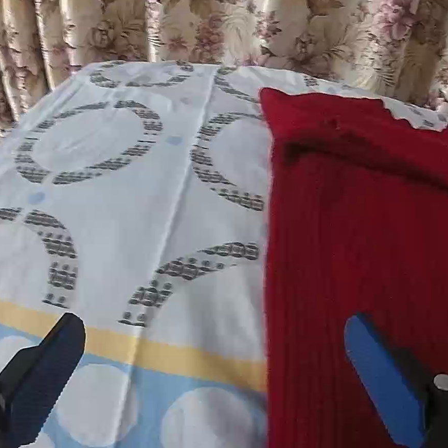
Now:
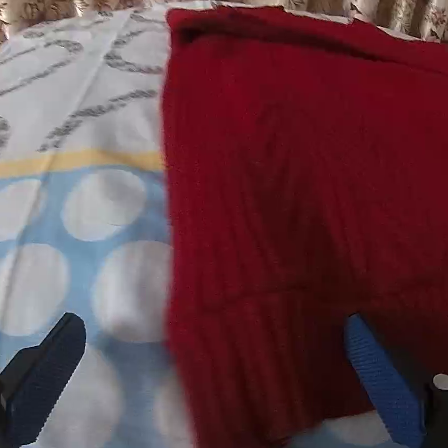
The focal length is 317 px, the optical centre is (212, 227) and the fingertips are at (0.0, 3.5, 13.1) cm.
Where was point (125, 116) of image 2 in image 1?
[225, 291]
